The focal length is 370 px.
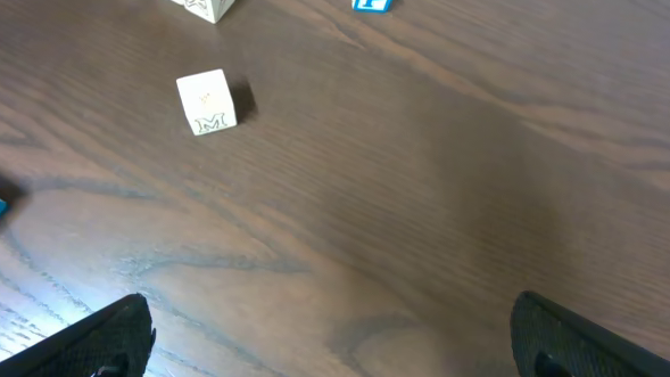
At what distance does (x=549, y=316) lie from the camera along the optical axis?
0.08 m

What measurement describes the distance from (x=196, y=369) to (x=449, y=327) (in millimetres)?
163

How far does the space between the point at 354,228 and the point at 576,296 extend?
17.0 centimetres

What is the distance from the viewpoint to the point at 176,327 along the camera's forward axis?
221 mm

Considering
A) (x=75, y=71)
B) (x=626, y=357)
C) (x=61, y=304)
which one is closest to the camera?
(x=626, y=357)

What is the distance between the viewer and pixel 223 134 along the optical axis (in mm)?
260

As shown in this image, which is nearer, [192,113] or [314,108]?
[192,113]

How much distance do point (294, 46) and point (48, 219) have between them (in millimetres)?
209

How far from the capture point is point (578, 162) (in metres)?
0.30

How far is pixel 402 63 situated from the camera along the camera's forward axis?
0.997 feet

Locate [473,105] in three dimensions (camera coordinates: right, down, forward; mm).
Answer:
(113, -68, 304)

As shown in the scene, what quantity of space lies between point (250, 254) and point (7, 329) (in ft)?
0.47

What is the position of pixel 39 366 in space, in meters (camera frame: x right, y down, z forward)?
(-0.052, 0.031, 0.063)

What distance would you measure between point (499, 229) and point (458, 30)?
176 millimetres

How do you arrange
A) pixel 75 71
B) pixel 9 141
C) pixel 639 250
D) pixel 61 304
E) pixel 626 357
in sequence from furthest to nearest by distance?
pixel 639 250 → pixel 75 71 → pixel 9 141 → pixel 61 304 → pixel 626 357

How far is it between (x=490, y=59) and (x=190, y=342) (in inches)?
12.52

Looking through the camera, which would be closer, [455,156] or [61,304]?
[61,304]

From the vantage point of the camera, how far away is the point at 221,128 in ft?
0.84

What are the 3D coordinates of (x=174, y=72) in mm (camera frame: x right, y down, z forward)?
(-118, -86, 267)

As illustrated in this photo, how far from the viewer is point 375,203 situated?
10.44 inches

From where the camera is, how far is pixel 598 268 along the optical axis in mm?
280

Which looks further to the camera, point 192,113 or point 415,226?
point 415,226

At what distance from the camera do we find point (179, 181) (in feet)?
0.81
